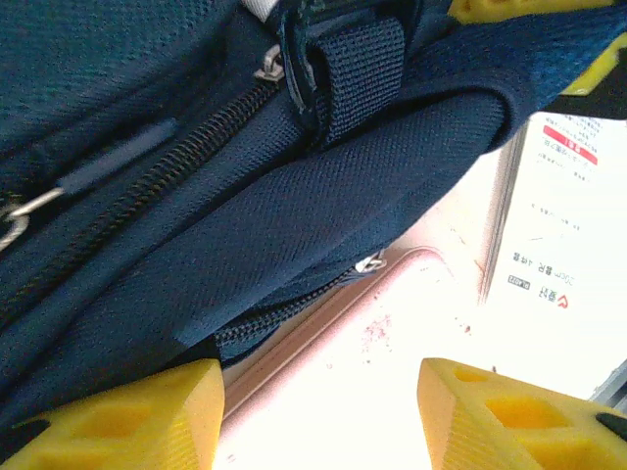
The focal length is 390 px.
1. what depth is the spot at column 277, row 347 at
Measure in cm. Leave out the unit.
17.3
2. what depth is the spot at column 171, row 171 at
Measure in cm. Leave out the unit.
7.9
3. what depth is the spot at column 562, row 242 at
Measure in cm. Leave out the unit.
24.3
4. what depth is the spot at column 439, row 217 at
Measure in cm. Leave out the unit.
21.7
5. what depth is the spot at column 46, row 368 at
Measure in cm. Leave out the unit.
7.3
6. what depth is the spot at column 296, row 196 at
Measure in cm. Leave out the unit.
7.9
